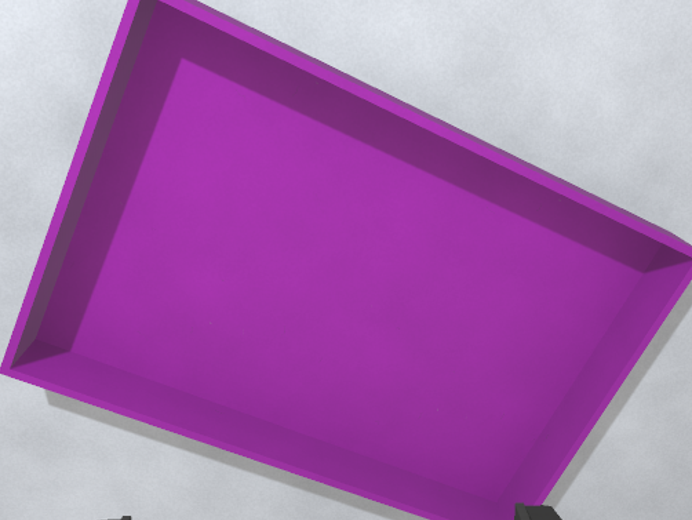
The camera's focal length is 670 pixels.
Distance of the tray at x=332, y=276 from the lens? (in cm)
20.1cm

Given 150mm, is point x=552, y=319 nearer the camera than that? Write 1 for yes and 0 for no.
0

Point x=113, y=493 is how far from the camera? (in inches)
9.0in

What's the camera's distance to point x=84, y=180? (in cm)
17.9cm

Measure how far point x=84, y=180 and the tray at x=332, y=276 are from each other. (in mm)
73mm

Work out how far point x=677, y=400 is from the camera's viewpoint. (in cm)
22.6cm

